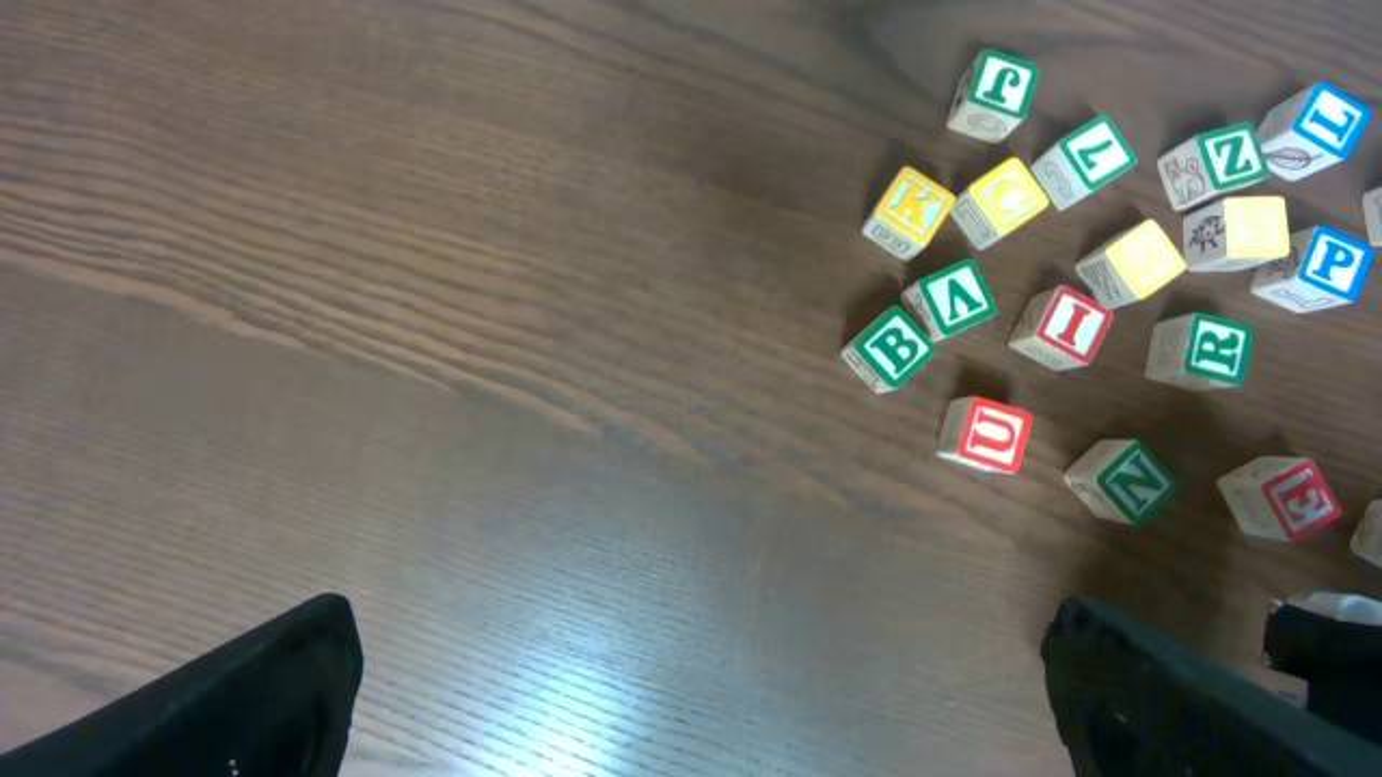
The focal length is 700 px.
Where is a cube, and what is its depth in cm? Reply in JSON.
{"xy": [1063, 324], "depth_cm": 33.5}
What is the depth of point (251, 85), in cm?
37.7
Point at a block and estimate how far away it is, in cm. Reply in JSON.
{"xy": [1311, 281], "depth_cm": 33.6}
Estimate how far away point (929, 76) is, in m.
0.38
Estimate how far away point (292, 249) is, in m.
0.37
